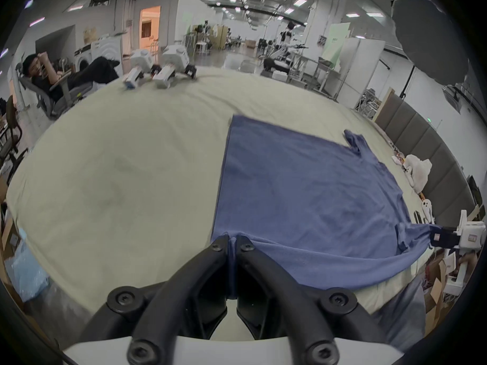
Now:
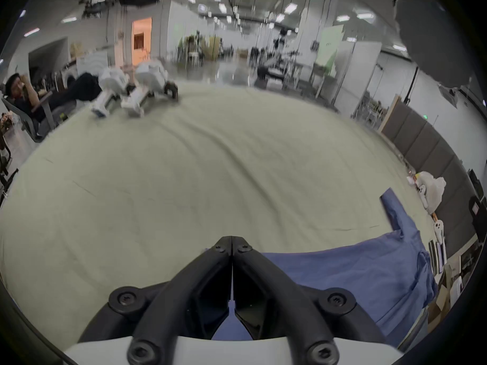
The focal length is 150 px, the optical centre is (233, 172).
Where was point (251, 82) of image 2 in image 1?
[257, 73]
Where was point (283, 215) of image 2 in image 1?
[272, 142]
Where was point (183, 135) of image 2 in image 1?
[205, 99]
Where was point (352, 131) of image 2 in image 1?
[342, 114]
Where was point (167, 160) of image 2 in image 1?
[195, 111]
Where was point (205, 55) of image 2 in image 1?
[212, 45]
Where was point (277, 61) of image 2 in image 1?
[283, 53]
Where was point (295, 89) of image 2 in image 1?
[300, 81]
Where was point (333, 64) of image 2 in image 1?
[338, 59]
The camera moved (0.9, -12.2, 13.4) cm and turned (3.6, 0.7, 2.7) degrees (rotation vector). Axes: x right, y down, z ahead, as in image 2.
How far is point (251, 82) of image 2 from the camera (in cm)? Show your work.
Match in image 1: (257, 73)
Lens distortion: too large to triangulate
Depth by eye ≈ 305.8 cm
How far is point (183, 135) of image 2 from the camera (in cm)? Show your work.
Match in image 1: (205, 99)
Lens distortion: too large to triangulate
Depth by eye ≈ 34.2 cm
